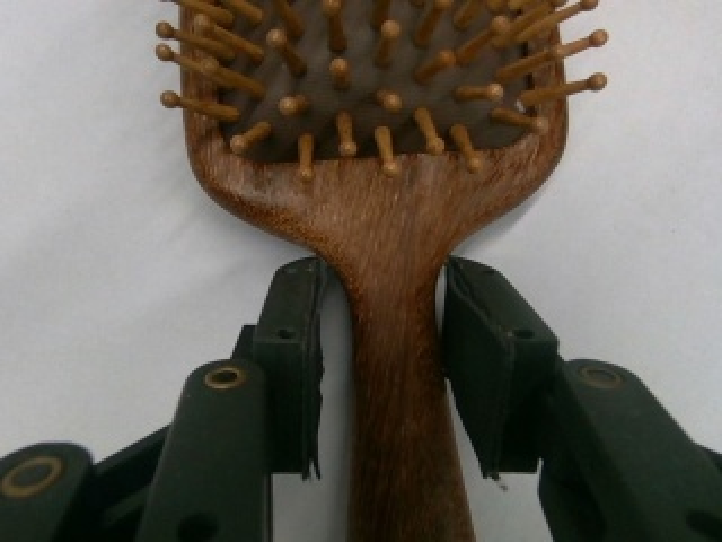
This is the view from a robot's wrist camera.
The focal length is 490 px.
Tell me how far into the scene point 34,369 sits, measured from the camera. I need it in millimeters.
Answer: 106
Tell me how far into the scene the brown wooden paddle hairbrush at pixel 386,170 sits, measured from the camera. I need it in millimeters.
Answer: 88
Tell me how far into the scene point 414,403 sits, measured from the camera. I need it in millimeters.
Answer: 86
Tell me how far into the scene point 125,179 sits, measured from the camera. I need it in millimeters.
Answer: 114
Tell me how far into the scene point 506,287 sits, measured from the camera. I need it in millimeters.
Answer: 84
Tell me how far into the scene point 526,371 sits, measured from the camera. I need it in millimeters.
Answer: 70
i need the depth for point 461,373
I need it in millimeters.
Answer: 85
